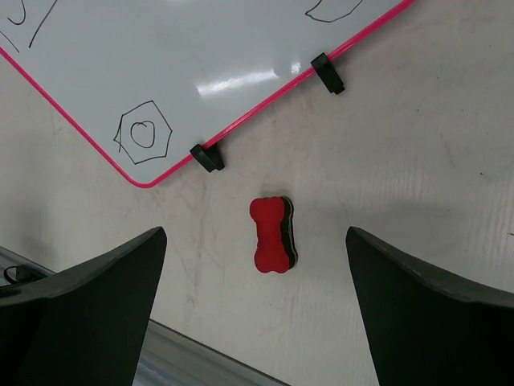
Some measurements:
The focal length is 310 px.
the small red bone-shaped foam eraser real-world length - 6.8cm
measured depth of the whiteboard - 29.5cm
distance camera to the small red bone-shaped foam eraser - 29.3cm
the small red bone-shaped foam eraser real width - 3.3cm
